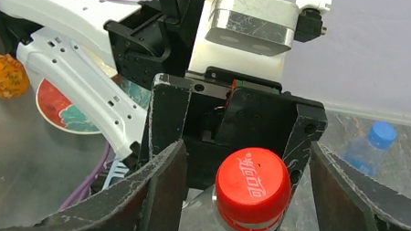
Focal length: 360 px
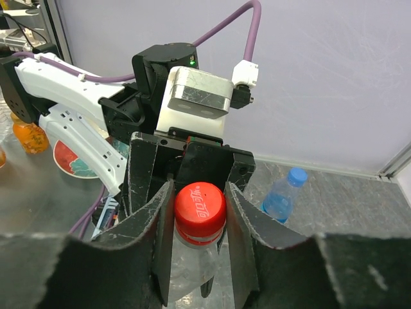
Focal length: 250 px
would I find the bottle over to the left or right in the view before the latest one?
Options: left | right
right
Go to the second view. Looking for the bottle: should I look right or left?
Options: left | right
right
